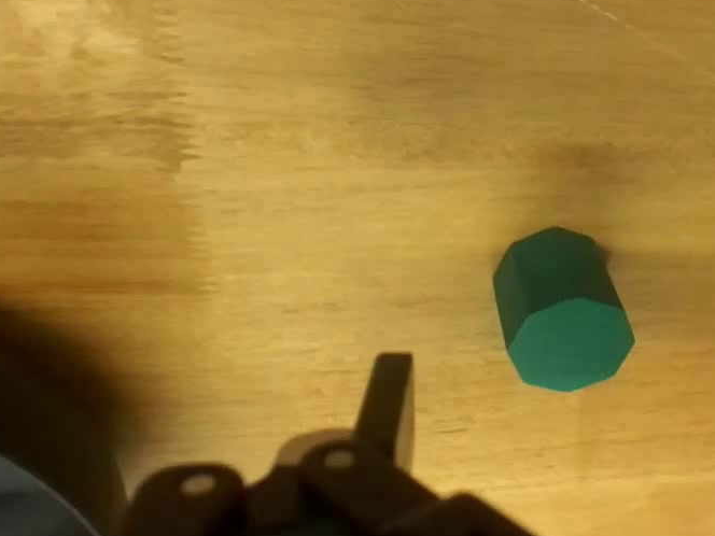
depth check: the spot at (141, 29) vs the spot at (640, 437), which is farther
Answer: The spot at (640, 437)
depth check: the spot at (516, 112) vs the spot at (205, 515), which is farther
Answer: The spot at (516, 112)
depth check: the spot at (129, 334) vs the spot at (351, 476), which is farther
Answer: The spot at (129, 334)
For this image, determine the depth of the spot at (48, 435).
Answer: ~239mm
